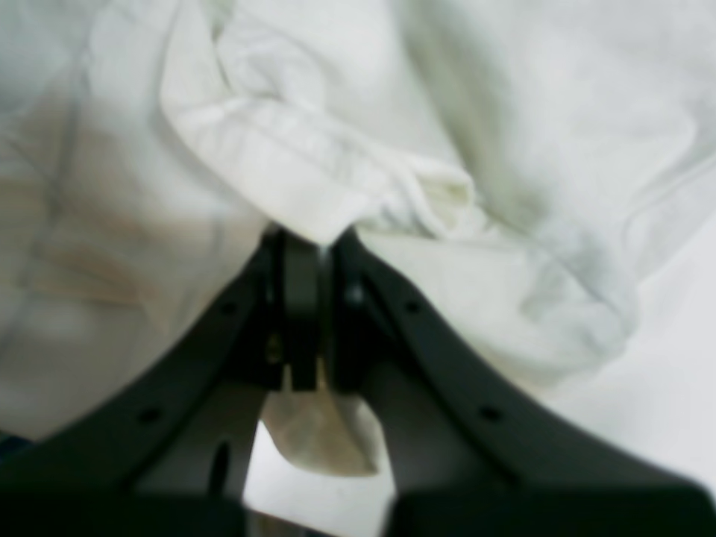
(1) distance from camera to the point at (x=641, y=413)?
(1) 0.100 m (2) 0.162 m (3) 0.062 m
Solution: 2
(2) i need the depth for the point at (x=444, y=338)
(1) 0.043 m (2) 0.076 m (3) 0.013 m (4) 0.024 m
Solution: 2
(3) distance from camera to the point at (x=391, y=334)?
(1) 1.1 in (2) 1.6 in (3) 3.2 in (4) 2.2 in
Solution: 3
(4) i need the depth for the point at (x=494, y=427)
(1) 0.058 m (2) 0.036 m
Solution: 1
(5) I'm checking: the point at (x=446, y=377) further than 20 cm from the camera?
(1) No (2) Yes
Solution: 1
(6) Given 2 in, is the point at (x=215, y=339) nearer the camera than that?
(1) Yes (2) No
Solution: 2
